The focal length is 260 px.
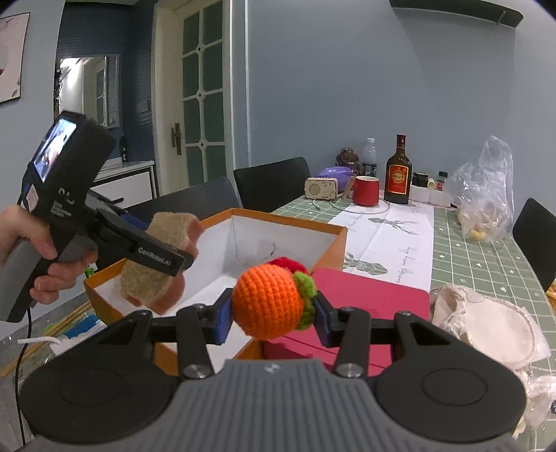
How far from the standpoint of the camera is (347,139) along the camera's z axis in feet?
3.446

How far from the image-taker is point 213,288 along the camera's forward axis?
43.0 cm

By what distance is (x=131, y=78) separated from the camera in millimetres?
1684

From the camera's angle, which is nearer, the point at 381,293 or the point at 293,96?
the point at 381,293

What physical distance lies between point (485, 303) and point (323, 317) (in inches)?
11.68

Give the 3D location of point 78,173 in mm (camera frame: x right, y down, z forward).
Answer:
(-125, -39, 129)

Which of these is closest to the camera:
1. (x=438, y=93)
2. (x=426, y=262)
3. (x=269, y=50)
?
(x=426, y=262)

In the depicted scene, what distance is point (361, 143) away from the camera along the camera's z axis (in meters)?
1.023

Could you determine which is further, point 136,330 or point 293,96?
point 293,96

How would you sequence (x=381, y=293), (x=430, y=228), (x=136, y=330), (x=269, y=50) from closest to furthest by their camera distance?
1. (x=136, y=330)
2. (x=381, y=293)
3. (x=430, y=228)
4. (x=269, y=50)

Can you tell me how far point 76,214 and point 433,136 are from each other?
1110 mm

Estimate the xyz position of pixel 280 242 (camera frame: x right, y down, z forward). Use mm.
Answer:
(11, 14, 434)

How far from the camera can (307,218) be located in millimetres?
732

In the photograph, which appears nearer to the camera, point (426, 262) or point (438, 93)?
point (426, 262)

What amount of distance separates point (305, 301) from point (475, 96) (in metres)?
1.112

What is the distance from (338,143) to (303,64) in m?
0.416

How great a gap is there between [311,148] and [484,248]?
859 millimetres

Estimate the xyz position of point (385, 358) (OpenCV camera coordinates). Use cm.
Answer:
(7.5, 8.3, 14.8)

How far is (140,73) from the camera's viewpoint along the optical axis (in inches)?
62.92

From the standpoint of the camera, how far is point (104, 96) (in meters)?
1.809

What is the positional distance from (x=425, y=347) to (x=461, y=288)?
289 millimetres

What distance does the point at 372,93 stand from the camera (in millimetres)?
913

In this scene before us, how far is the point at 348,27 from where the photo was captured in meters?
0.836
